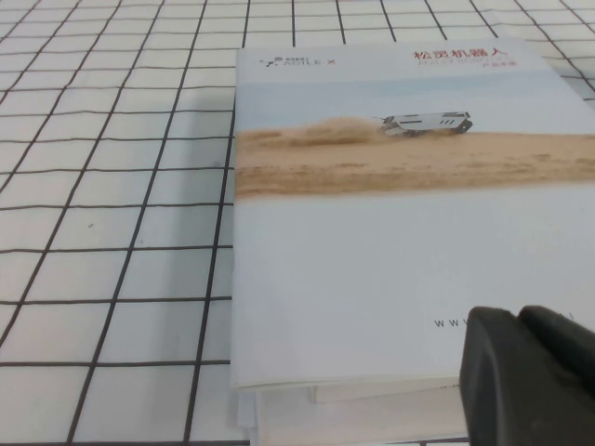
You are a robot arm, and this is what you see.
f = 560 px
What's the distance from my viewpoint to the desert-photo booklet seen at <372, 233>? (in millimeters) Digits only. 257
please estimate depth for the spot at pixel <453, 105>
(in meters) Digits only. 0.345
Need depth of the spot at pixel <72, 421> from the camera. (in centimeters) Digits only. 24.7
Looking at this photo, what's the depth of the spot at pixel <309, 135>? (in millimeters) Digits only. 324
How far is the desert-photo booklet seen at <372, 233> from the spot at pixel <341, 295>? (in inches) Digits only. 1.6
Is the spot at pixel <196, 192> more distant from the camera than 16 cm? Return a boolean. True
